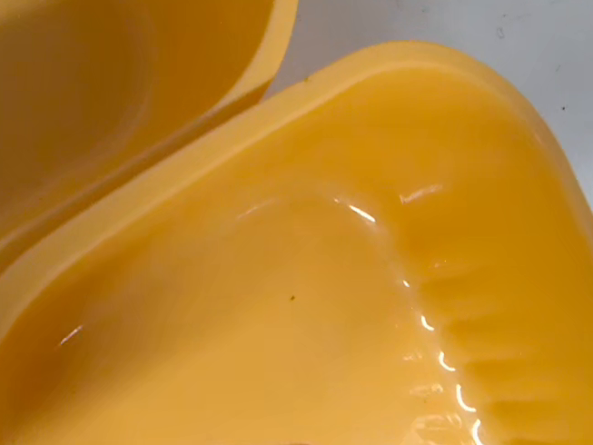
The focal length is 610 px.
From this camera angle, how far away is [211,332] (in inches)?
6.79

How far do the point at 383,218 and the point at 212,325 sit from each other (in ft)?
0.219

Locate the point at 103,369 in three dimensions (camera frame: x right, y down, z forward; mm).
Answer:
(-51, 36, 155)

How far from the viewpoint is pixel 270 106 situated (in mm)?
121

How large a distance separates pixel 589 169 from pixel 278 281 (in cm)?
16.1

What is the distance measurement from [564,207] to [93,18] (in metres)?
0.135

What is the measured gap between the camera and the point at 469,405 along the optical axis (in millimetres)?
214

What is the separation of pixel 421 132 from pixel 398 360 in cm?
7.5

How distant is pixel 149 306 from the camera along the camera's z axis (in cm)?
16.5

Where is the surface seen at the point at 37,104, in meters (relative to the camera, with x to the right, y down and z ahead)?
(-0.069, -0.028, 0.164)

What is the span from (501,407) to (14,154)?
0.170 m

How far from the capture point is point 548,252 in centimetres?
17.1

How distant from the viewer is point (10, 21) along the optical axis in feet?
0.545

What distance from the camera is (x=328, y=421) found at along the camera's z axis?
187mm

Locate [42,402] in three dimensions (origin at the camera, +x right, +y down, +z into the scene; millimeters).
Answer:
(-63, 42, 145)

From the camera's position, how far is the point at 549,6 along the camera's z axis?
0.279 meters

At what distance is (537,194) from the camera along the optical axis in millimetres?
165

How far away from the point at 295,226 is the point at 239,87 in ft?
0.249
